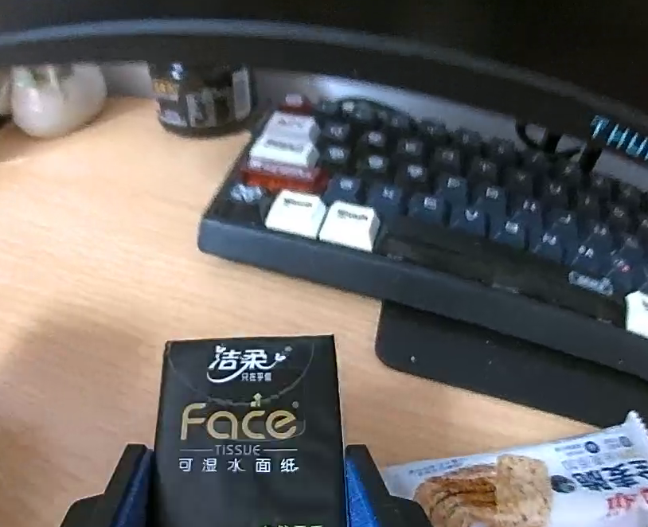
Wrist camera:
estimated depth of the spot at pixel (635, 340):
18 centimeters.
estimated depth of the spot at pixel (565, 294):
19 centimeters.
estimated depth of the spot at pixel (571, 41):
11 centimeters.
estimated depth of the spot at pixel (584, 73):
11 centimeters.
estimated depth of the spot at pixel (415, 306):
20 centimeters.
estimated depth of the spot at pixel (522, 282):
19 centimeters.
